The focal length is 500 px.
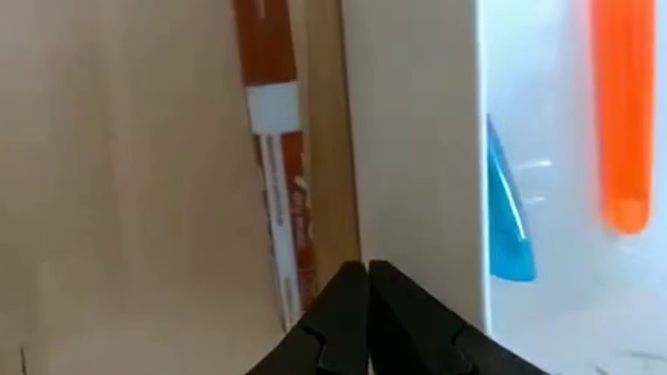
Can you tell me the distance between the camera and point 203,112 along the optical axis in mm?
108

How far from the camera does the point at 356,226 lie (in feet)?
0.412

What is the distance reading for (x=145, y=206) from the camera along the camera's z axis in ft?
0.351

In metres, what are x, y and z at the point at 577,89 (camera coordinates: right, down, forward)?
(0.070, -0.028, 0.145)

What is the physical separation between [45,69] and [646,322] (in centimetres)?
18.5

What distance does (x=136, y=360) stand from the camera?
0.112 metres

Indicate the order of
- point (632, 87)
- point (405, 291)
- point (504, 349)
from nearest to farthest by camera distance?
point (504, 349), point (405, 291), point (632, 87)

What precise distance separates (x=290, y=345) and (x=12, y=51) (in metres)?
0.078

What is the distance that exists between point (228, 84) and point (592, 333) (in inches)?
5.33

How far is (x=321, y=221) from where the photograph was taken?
4.81 inches

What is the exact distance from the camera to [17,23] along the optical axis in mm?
93

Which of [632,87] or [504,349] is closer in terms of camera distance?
[504,349]

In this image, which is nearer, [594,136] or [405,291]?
[405,291]

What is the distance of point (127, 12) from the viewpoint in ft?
0.327

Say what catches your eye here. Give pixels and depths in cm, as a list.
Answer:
- orange marker [623, 73]: 14.6 cm
- white barrel [273, 108]: 11.4 cm
- blue marker [509, 218]: 13.7 cm

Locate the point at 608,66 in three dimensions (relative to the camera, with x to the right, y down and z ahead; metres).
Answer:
(0.080, -0.035, 0.146)

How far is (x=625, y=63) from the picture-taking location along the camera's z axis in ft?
0.479
